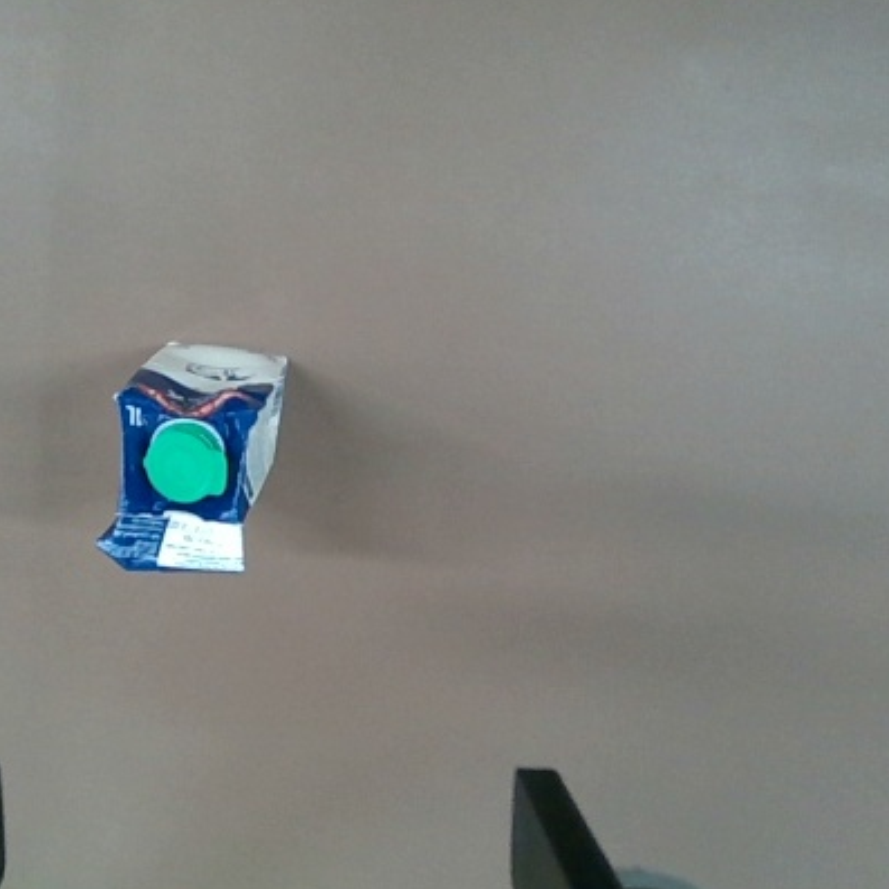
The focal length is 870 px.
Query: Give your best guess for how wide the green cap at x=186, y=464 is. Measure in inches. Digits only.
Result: 1.4
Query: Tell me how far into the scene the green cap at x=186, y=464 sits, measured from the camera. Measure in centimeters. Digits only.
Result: 35.3
